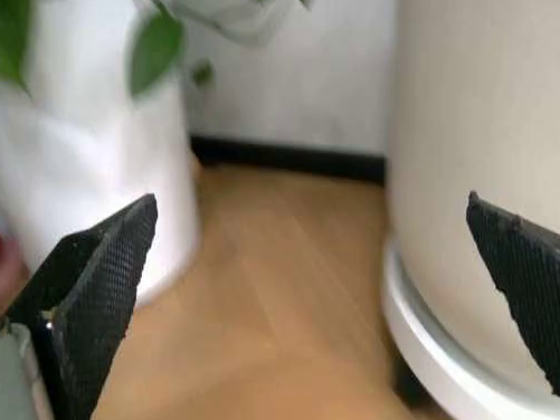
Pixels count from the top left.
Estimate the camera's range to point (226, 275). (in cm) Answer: 72.4 centimeters
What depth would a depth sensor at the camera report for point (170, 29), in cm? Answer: 42.8 centimeters
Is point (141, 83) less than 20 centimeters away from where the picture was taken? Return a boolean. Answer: false
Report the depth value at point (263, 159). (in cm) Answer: 100.9 centimeters
